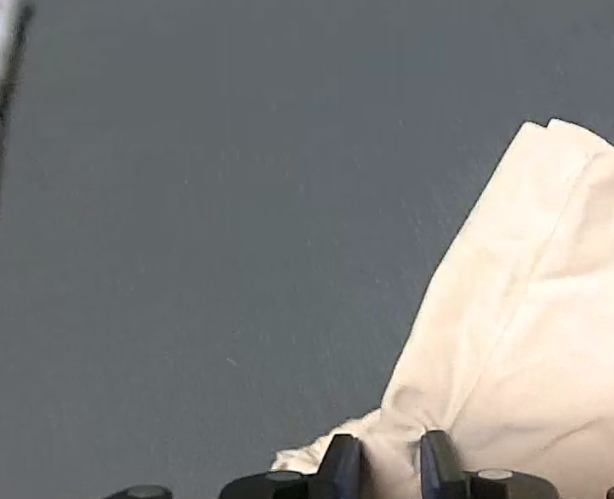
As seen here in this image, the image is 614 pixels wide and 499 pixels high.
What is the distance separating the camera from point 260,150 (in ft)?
0.74

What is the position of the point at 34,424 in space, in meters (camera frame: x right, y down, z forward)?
(-0.112, 0.068, 0.229)

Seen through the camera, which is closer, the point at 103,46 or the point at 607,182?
the point at 607,182

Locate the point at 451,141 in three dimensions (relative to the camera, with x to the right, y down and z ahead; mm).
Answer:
(45, -35, 193)

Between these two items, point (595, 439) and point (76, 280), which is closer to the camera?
point (595, 439)

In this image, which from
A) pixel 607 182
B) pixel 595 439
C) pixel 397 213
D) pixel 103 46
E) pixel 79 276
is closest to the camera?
pixel 595 439

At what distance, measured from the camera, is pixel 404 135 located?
0.20 meters

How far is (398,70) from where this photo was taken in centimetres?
21.4

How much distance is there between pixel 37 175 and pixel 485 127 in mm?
217

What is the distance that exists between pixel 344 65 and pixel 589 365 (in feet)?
0.46

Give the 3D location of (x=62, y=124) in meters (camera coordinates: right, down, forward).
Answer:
(-0.127, -0.065, 0.300)

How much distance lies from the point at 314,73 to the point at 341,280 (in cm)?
8.8

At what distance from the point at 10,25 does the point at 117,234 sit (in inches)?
8.02

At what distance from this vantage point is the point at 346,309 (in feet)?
0.61

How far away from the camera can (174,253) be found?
0.23 meters

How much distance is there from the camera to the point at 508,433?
13.3 centimetres

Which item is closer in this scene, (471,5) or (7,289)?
(471,5)

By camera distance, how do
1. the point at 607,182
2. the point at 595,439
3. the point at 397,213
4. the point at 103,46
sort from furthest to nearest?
1. the point at 103,46
2. the point at 397,213
3. the point at 607,182
4. the point at 595,439

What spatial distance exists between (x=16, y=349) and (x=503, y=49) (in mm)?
229

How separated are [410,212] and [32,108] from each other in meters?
0.24

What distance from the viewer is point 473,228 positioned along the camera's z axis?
17.0 cm

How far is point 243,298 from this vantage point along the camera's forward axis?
0.20 m

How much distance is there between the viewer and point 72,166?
0.919ft
